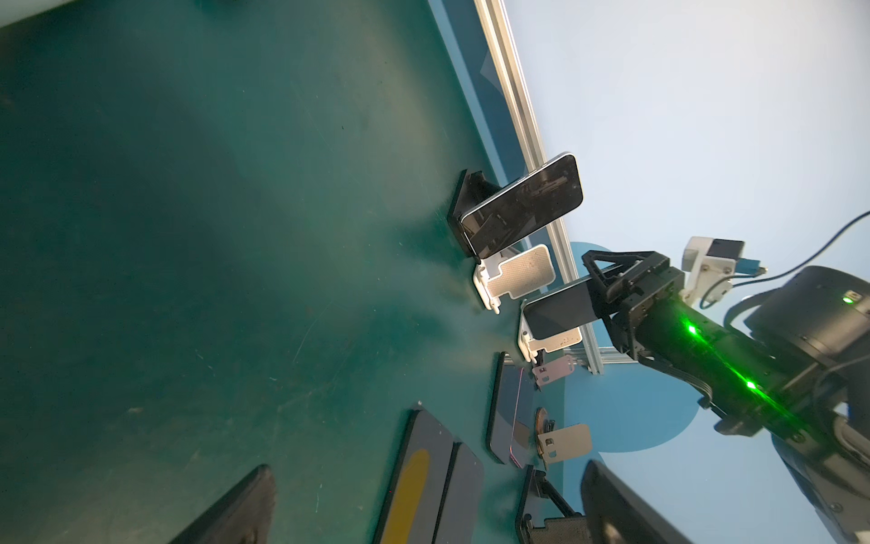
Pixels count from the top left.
From the end effector fingertips to the phone seen at (x=545, y=195) it is 33.3 cm.
